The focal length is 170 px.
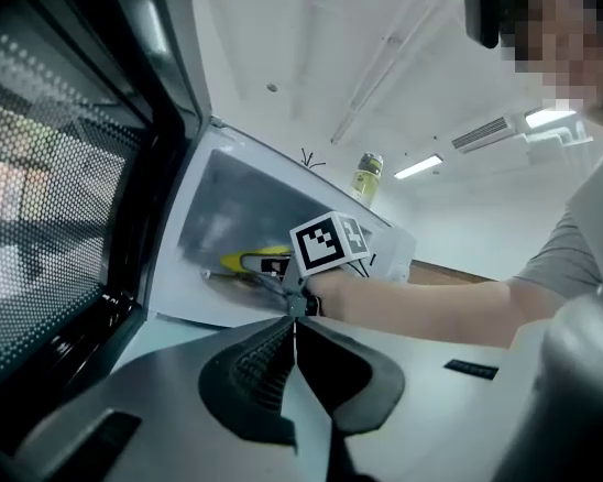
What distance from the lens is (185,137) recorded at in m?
0.10

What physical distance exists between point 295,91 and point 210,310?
398.2 centimetres

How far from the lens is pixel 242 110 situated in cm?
338.8

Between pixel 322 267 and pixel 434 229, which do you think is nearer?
pixel 322 267

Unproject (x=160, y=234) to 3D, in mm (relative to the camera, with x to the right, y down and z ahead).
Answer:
(-140, -5, 134)

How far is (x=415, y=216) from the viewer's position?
4144 mm

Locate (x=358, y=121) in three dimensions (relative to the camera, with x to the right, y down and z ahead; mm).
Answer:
(1131, -2314, 2749)

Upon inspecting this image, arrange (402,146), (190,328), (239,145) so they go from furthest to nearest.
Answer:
(402,146), (190,328), (239,145)

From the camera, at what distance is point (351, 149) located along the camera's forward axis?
3.83 meters

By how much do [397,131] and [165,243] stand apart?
12.568ft

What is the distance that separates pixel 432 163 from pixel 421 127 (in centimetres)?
69.4

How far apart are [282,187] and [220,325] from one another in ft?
0.67

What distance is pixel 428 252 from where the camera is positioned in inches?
135.62

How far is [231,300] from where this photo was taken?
0.776 ft

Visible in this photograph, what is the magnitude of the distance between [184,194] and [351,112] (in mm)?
3533

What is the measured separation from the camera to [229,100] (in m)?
3.26

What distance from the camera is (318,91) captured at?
2.52 metres

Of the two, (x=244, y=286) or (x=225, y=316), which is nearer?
(x=225, y=316)

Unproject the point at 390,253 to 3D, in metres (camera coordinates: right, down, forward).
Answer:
(0.169, 0.025, 0.299)

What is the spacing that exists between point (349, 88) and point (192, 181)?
11.207 feet

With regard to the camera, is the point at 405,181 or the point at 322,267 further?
the point at 405,181

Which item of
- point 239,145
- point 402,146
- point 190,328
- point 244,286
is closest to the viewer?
point 239,145

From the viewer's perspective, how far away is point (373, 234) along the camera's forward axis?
0.29 meters
